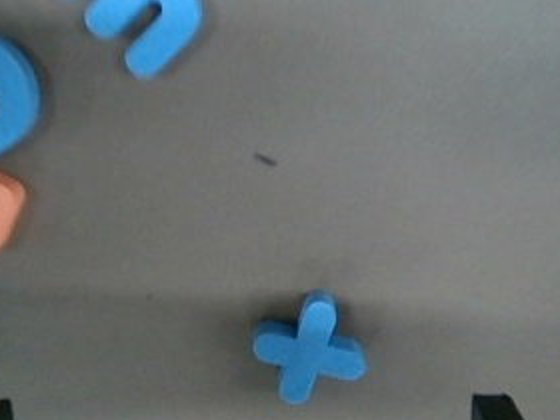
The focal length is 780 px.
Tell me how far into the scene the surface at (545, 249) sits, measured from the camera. 20.6 cm
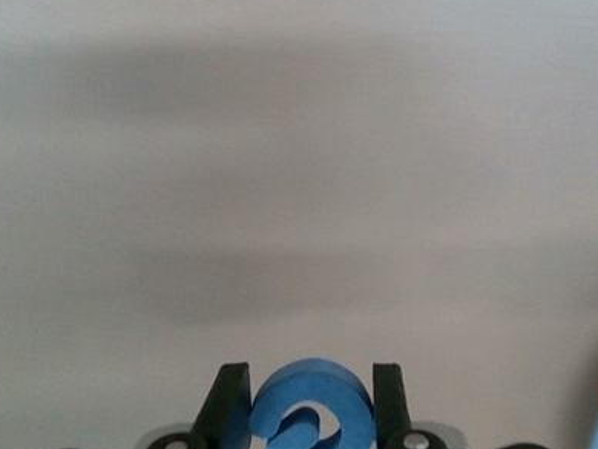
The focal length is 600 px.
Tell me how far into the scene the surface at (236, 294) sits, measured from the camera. 27.4 cm
